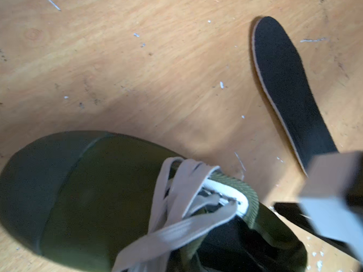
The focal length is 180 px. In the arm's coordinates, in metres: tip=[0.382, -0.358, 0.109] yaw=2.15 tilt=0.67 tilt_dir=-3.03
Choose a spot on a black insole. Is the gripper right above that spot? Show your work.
Black insole: pixel (287, 89)
Where the gripper would land: (147, 213)
Offset right in the picture ≈ 0.185 m
Offset up in the picture ≈ 0.144 m
Picture right, in the arm's axes = (cos(yaw), sin(yaw)) = (cos(2.15), sin(2.15)) = (-0.547, 0.837)
Picture up, in the arm's axes = (-sin(yaw), cos(yaw)) = (-0.837, -0.547)
Move = offset right · picture right + offset up · picture up = 0.185 · (-0.547, 0.837) + 0.144 · (-0.837, -0.547) = (-0.222, 0.076) m
New position = tip + move = (0.382, -0.358) + (-0.222, 0.076) = (0.160, -0.282) m
Length of the move = √((-0.222)² + 0.076²) = 0.235 m
Lined up (within 0.02 m)? 0.235 ≥ 0.02, so no
